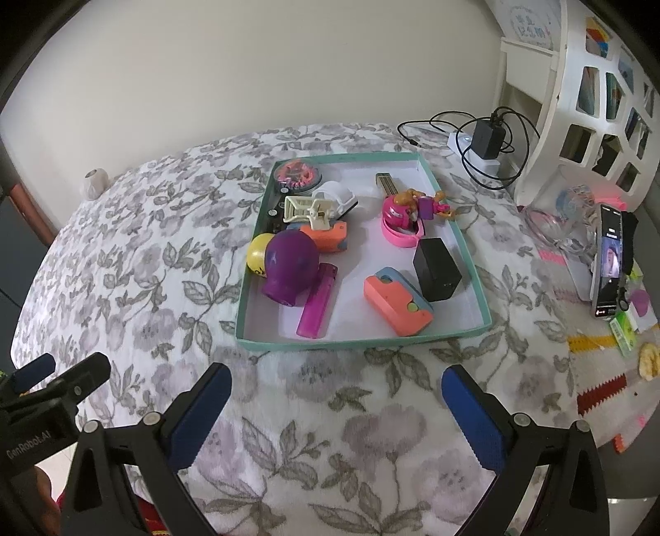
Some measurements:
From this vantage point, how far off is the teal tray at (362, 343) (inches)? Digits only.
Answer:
8.3
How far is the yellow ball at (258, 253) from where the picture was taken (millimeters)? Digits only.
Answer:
241
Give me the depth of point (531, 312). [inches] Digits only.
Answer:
9.0
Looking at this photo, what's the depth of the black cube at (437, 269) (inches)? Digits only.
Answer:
8.7
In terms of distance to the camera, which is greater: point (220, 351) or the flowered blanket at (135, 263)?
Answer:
flowered blanket at (135, 263)
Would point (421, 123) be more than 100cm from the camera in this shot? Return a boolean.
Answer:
false
